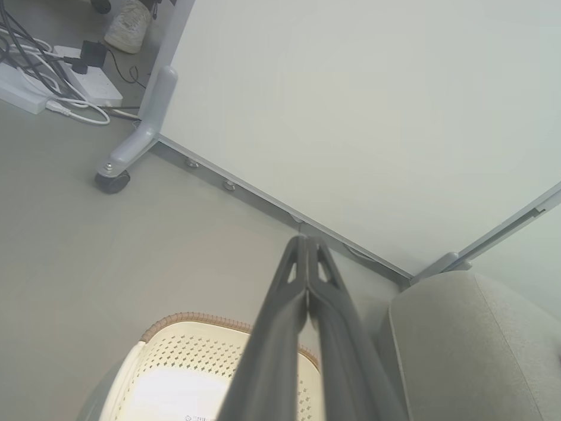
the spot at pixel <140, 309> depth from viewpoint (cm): 51.3
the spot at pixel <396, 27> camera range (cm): 50.5
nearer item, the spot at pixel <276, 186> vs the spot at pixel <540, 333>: spot at pixel <540, 333>
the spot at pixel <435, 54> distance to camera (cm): 52.5
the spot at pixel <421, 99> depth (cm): 58.5
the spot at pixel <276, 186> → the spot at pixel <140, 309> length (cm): 42.5
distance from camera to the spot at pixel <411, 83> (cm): 56.7
